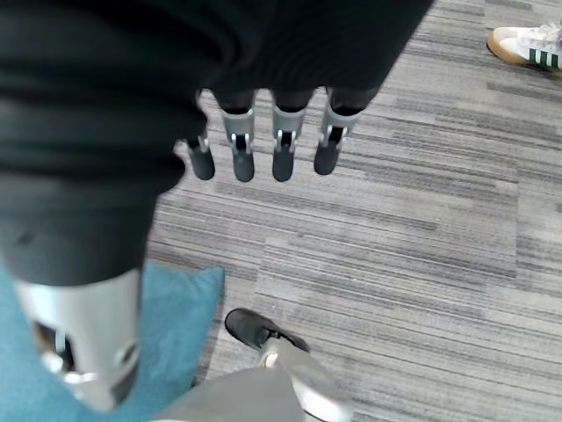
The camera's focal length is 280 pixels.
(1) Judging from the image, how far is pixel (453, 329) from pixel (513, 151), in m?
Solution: approx. 0.406 meters
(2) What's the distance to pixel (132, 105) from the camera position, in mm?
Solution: approx. 50 millimeters
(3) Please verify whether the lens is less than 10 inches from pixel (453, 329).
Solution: no
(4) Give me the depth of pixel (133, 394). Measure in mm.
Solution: approx. 496 millimeters
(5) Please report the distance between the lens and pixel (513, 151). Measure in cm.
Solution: approx. 60.0 centimeters
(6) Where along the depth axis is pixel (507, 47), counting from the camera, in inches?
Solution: approx. 25.2 inches
